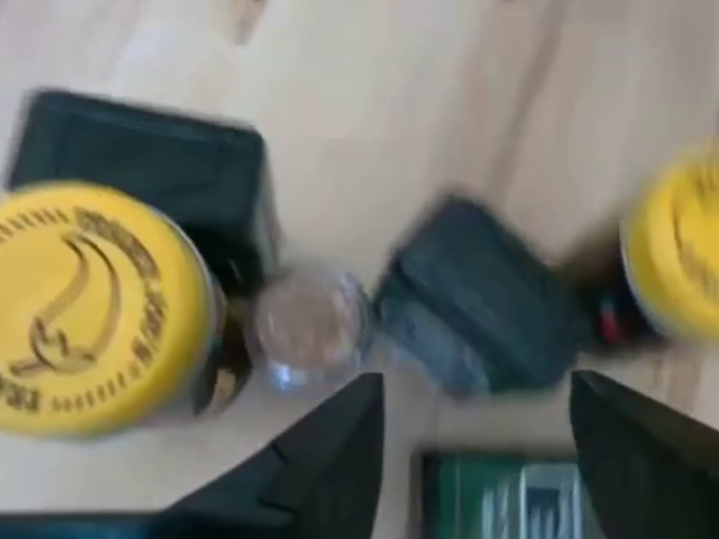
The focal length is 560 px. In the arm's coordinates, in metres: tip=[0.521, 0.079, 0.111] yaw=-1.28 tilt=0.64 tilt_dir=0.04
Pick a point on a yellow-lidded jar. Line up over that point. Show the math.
Yellow-lidded jar: at (74, 302)
Spot straight below the gripper: (400, 424)
Error right in the image ≈ -0.077 m
Error up in the image ≈ 0.016 m
Image right, in the arm's axes = (cos(yaw), sin(yaw)) = (cos(-1.28), sin(-1.28)) = (0.287, -0.958)
Image up, in the arm's axes = (-sin(yaw), cos(yaw)) = (0.958, 0.287)
Move = error right × image right + error up × image up = -0.077 × (0.287, -0.958) + 0.016 × (0.958, 0.287) = (-0.007, 0.078) m
New position = tip + move = (0.521, 0.079) + (-0.007, 0.078) = (0.514, 0.157) m
Distance to move = √((-0.007)² + 0.078²) = 0.078 m
Lined up before moving (within 0.02 m)? 0.078 ≥ 0.02, so no
